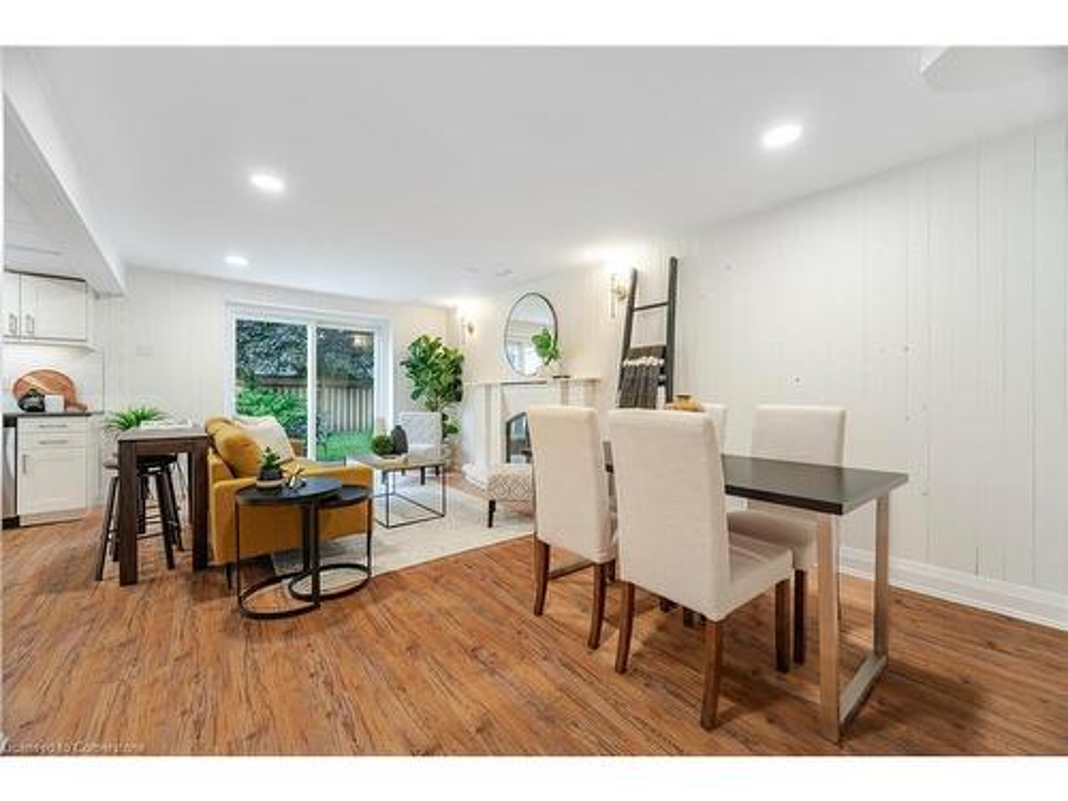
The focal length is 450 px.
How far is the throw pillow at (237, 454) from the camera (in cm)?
267.4
